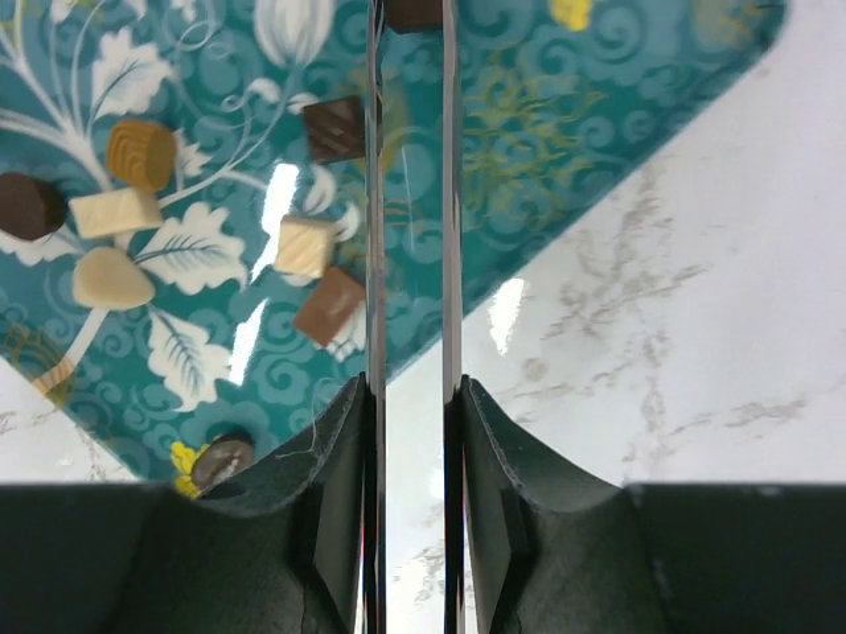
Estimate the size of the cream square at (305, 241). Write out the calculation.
True size ≈ 2.5 cm
Edge pixels: (300, 274), (310, 219)
Size in pixels = √((310 − 300)² + (274 − 219)²) = 56 px
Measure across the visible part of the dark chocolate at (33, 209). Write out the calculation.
True size ≈ 2.8 cm
Edge pixels: (33, 178), (33, 239)
Size in pixels = 239 − 178 = 61 px
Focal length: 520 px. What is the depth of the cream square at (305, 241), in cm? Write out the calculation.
Distance = focal length × true size / size in pixels = 520 × 2.5 / 56 = 23.2 cm
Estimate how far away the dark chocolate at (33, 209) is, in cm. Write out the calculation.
Distance = focal length × true size / size in pixels = 520 × 2.8 / 61 = 23.9 cm
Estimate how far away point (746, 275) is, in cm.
24.9
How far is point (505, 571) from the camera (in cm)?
6.6
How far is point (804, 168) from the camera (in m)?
0.235
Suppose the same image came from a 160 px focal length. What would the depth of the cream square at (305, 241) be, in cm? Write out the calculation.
Distance = focal length × true size / size in pixels = 160 × 2.5 / 56 = 7.1 cm
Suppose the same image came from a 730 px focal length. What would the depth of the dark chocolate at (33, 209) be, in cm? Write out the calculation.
Distance = focal length × true size / size in pixels = 730 × 2.8 / 61 = 33.5 cm
